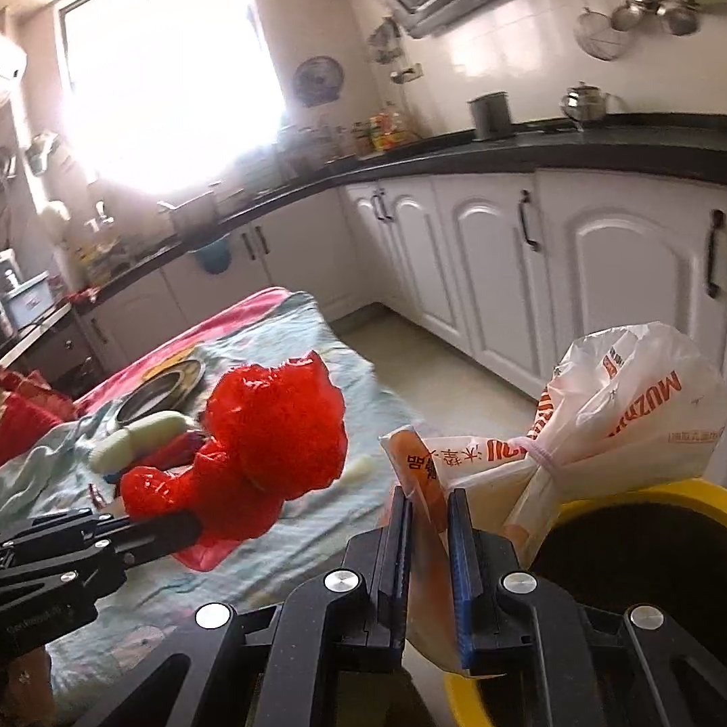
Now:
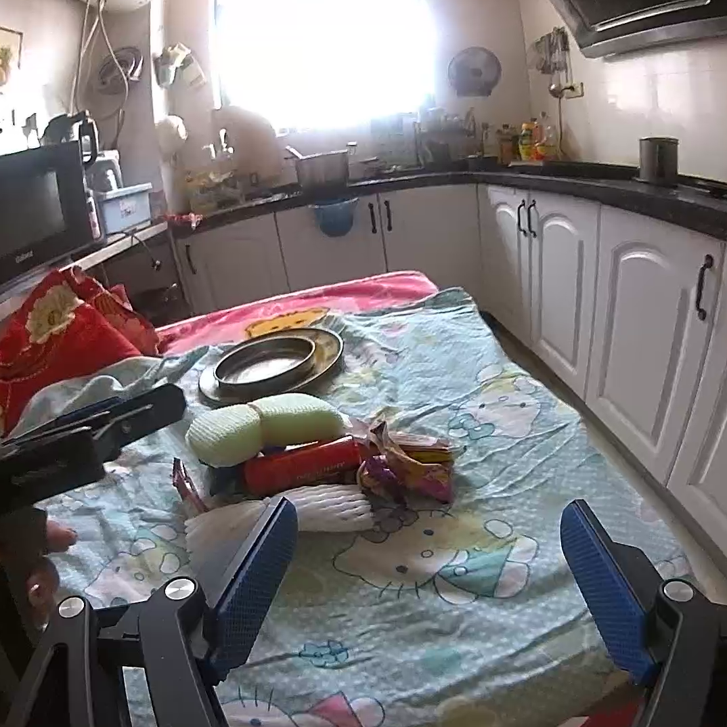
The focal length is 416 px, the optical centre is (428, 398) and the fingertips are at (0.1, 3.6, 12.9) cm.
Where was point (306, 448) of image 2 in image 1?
[163, 447]
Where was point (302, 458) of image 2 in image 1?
[161, 454]
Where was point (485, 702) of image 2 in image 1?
[275, 593]
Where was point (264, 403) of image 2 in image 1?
[133, 424]
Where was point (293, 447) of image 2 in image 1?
[155, 448]
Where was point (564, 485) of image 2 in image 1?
[349, 424]
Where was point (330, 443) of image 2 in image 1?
[178, 438]
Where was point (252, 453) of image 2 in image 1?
[129, 460]
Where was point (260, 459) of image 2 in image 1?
[134, 462]
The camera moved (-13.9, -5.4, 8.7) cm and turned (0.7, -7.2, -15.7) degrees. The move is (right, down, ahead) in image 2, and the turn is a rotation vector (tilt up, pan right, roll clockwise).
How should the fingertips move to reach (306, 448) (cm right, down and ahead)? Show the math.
In image 1: (163, 447)
Lens distortion: too large to triangulate
Depth ≈ 31.3 cm
Right of the camera ≈ -9.6 cm
Down from the camera ≈ 3.9 cm
Offset = (right, down, depth) − fingertips = (-9.6, 3.9, 31.3) − (0.1, 3.6, 12.9) = (-9.7, 0.3, 18.4) cm
Between the fingers? no
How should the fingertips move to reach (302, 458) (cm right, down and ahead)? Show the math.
In image 1: (161, 454)
Lens distortion: too large to triangulate
Depth ≈ 30.6 cm
Right of the camera ≈ -9.7 cm
Down from the camera ≈ 4.6 cm
Offset = (right, down, depth) − fingertips = (-9.7, 4.6, 30.6) − (0.1, 3.6, 12.9) = (-9.8, 1.0, 17.7) cm
Between the fingers? no
